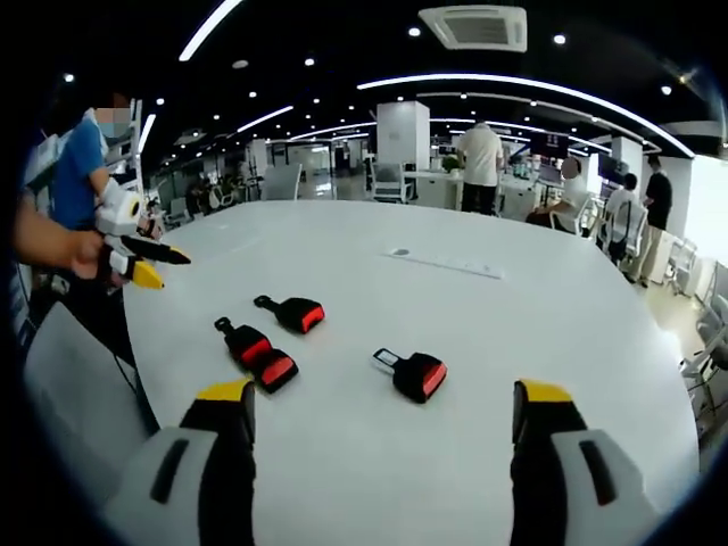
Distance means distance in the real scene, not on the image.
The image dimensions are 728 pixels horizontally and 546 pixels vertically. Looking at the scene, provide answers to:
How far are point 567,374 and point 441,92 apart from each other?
18.507 feet

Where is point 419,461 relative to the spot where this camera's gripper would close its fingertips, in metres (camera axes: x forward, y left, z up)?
(0.049, -0.038, -0.108)

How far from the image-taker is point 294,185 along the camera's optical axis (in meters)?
1.546

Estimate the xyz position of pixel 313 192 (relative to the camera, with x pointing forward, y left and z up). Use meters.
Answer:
(5.207, 1.396, 2.005)

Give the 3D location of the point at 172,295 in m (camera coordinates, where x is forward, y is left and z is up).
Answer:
(0.448, 0.508, -0.040)

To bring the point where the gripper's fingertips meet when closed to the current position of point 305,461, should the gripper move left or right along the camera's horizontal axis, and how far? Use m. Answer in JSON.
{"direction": "left", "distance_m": 0.069}

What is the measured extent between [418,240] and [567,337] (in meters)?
0.489

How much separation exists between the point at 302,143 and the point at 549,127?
6.317m

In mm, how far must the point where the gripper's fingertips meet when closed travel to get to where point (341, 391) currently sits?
150

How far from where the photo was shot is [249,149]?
5.328m

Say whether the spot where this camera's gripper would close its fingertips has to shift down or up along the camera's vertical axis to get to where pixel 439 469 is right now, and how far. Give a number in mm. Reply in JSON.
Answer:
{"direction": "down", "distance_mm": 113}

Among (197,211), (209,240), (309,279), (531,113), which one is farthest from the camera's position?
(197,211)

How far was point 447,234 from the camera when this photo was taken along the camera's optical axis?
2.433ft

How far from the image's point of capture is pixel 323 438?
0.199 m

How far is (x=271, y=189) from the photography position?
5.481 feet

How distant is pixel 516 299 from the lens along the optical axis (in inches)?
15.72

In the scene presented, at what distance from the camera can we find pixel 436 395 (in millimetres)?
244

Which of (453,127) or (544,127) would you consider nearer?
(544,127)

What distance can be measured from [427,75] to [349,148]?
303.3 centimetres

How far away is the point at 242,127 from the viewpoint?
4.823 metres

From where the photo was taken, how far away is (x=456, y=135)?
17.439ft

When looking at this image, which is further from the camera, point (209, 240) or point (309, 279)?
point (209, 240)

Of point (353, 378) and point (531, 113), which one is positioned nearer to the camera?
point (353, 378)

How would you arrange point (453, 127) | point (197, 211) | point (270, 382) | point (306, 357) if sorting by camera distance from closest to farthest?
point (270, 382) → point (306, 357) → point (197, 211) → point (453, 127)

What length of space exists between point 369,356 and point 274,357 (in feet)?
0.396

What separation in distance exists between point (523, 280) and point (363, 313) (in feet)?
1.196

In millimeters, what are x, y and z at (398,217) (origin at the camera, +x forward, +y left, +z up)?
(937, -100, 245)
